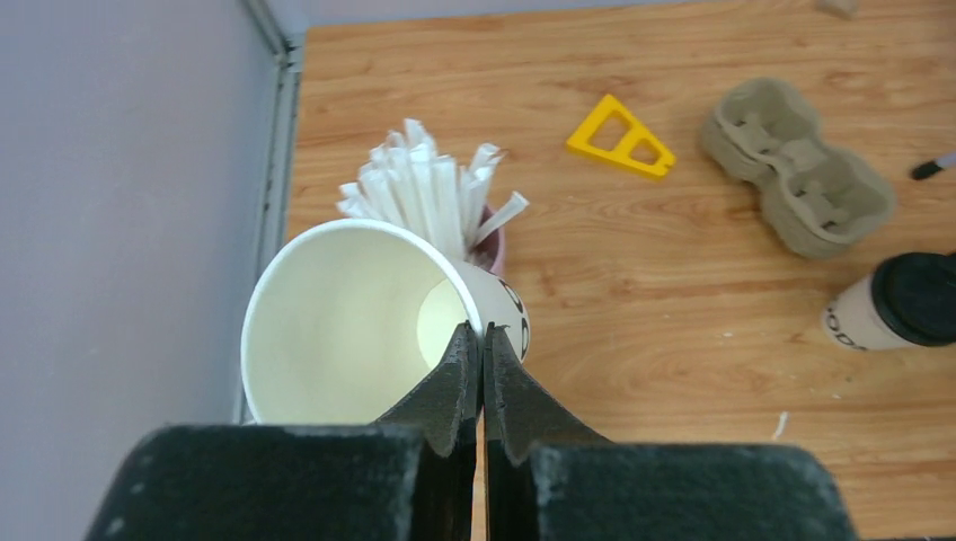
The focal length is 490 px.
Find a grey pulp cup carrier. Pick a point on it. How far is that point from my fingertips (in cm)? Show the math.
Where the fingertips would meet: pixel (482, 332), depth ≈ 14.9 cm
Grey pulp cup carrier: pixel (795, 165), depth ≈ 52.2 cm
Forward = object depth − fingertip depth = 52.2 − 14.9 = 37.3 cm
Right of the fingertips ≈ 33.5 cm
Down from the fingertips ≈ -13.7 cm
Total distance = √(forward² + right² + down²) = √(37.3² + 33.5² + (-13.7)²) = 52.0 cm
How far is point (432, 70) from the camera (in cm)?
68.3
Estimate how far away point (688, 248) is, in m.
0.583
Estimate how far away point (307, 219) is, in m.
0.618
